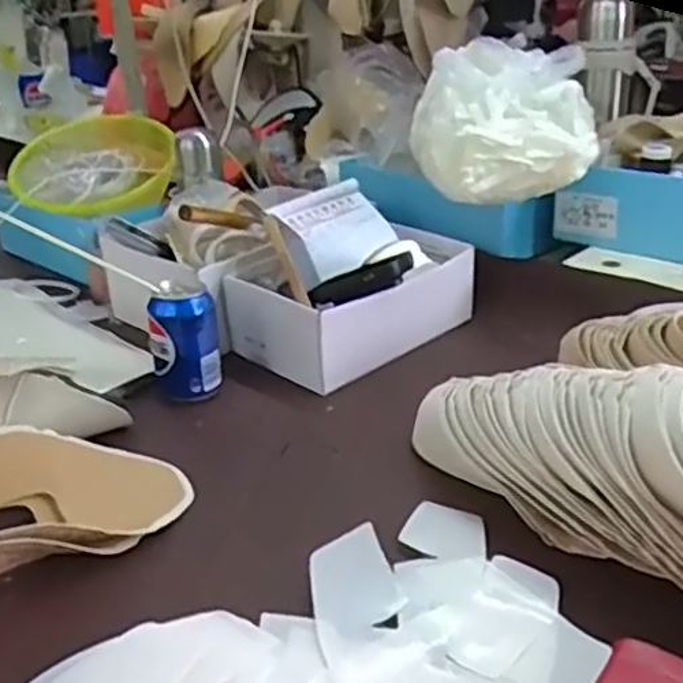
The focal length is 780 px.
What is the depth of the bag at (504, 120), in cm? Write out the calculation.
Edges: (409, 134), (598, 134)
True size ~ 21.9 cm
Apparent size = 598 - 409 = 189 px
Distance from the camera = focal length * true size / apparent size = 780 * 21.9 / 189 = 90.4 cm
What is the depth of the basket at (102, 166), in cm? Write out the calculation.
Edges: (6, 177), (176, 156)
True size ~ 26.5 cm
Apparent size = sqrt((176 - 6)**2 + (177 - 156)**2) = 171 px
Distance from the camera = focal length * true size / apparent size = 780 * 26.5 / 171 = 120.9 cm
